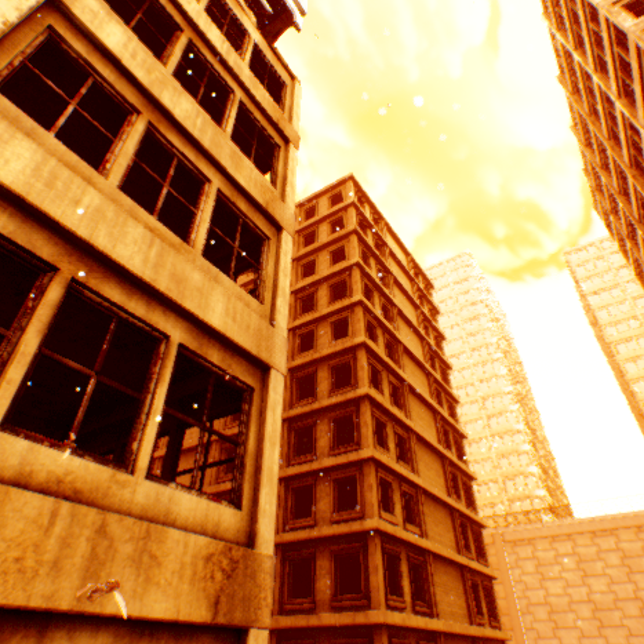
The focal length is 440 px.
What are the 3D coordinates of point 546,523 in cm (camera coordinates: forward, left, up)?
(4963, -2439, -2162)

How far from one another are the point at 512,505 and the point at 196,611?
218 feet

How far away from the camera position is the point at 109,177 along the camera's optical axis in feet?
16.8

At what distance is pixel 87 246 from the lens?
14.7 feet

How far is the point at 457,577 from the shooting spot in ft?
80.4

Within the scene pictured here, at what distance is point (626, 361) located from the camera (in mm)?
61247

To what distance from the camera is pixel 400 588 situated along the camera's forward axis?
751 inches

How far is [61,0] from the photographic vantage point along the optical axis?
17.1 feet

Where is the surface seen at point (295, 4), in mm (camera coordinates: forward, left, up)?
(15236, 948, 11538)

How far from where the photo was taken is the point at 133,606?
12.3 ft

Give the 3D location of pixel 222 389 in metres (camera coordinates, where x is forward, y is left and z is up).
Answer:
(6.84, 1.52, -1.01)

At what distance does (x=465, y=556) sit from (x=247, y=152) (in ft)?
84.9

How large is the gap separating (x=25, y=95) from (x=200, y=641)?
751cm

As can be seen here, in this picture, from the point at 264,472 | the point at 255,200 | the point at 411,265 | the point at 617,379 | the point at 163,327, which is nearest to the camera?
the point at 163,327

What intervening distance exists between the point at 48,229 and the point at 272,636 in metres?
20.1

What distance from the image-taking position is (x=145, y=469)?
435cm

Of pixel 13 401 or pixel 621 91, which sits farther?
pixel 621 91

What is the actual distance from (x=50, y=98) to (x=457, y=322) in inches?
3092

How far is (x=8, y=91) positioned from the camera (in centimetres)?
638

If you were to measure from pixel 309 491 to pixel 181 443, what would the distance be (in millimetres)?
18948

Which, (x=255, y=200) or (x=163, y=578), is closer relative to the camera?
(x=163, y=578)

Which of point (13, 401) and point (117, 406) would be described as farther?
point (117, 406)

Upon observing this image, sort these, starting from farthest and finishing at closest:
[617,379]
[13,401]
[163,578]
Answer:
[617,379] > [163,578] > [13,401]
